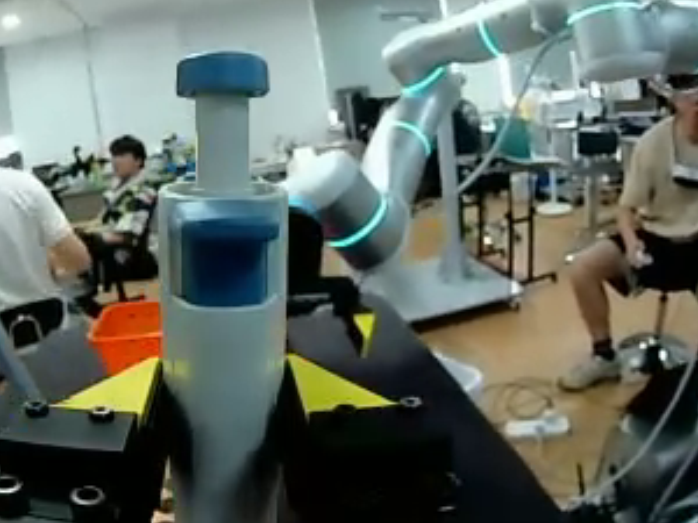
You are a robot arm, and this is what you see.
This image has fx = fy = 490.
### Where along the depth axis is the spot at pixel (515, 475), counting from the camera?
~0.48 m

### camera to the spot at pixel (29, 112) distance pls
~4.56 m

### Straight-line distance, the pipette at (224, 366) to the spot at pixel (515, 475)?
~0.49 m

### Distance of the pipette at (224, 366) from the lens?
~0.09 m

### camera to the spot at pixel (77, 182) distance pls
~3.85 m

